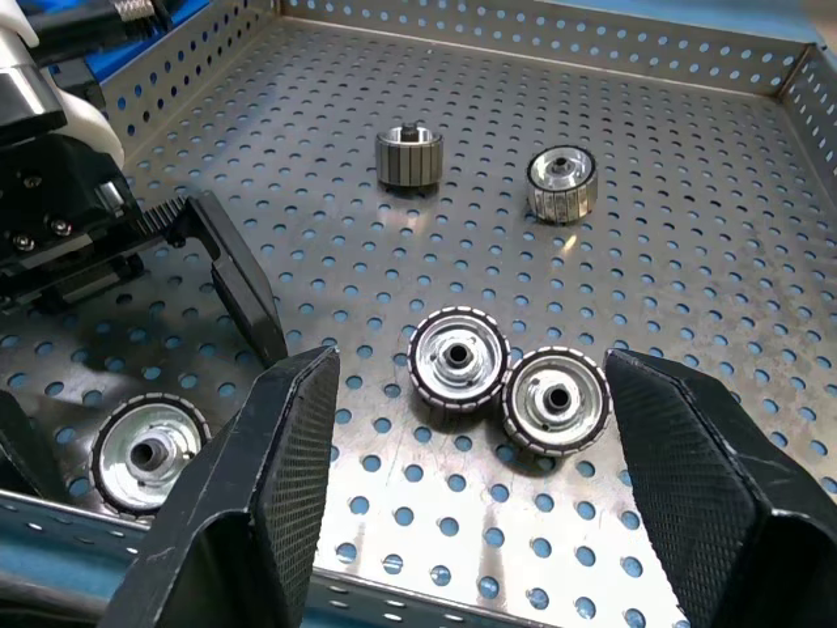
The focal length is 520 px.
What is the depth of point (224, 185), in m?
0.28
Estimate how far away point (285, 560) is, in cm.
6.8
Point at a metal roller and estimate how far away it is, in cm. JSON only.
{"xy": [408, 149], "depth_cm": 26.5}
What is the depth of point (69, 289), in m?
0.20
